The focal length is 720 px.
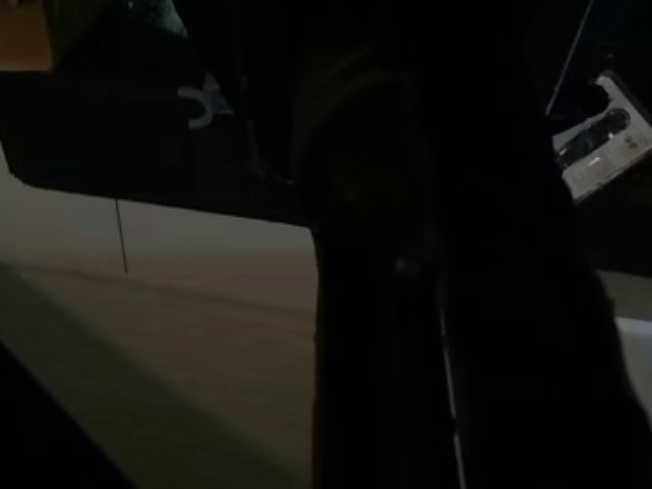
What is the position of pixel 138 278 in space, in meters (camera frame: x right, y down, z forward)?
(-0.215, 0.039, 0.817)

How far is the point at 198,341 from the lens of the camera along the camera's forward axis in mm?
867

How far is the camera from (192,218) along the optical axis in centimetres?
76.1

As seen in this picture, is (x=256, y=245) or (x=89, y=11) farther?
(x=256, y=245)

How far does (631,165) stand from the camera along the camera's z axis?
0.659 metres

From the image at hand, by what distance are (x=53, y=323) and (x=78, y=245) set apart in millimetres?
136

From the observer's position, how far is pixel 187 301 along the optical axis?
0.831 metres

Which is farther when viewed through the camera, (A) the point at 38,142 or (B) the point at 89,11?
(A) the point at 38,142

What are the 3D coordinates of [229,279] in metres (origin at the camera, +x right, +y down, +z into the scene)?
(-0.108, 0.041, 0.806)

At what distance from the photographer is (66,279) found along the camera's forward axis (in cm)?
82.5

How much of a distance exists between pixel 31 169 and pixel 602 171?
1.867 feet

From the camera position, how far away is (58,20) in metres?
0.501

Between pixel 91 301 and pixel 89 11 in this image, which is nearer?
pixel 89 11

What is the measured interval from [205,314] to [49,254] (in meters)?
0.191

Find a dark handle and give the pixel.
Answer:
(413, 361)

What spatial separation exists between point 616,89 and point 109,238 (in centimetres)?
53.6

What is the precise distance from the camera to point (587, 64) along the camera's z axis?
0.623m

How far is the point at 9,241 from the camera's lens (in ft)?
2.622
